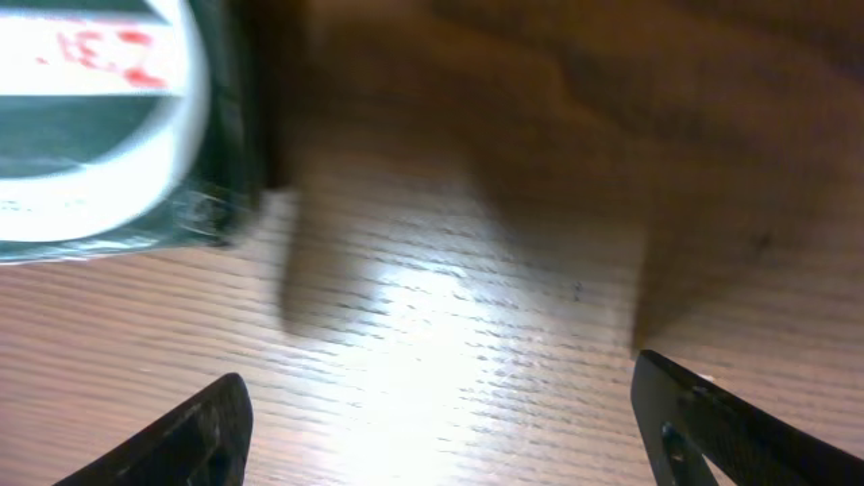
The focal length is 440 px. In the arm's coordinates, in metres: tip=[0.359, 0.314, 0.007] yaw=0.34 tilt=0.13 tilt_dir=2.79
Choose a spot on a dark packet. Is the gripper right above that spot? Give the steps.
Dark packet: at (101, 123)
Spot straight below the gripper: (433, 362)
Offset right in the image ≈ -0.047 m
Offset up in the image ≈ 0.059 m
Image right, in the arm's axes = (cos(yaw), sin(yaw)) = (cos(0.34), sin(0.34)) = (0.943, 0.333)
Image up, in the arm's axes = (-sin(yaw), cos(yaw)) = (-0.333, 0.943)
Move = offset right × image right + offset up × image up = -0.047 × (0.943, 0.333) + 0.059 × (-0.333, 0.943) = (-0.064, 0.040) m
Goal = tip + move = (0.359, 0.314) + (-0.064, 0.040) = (0.295, 0.354) m
Distance to move = √((-0.064)² + 0.040²) = 0.075 m
Lined up (within 0.02 m)? 0.075 ≥ 0.02, so no
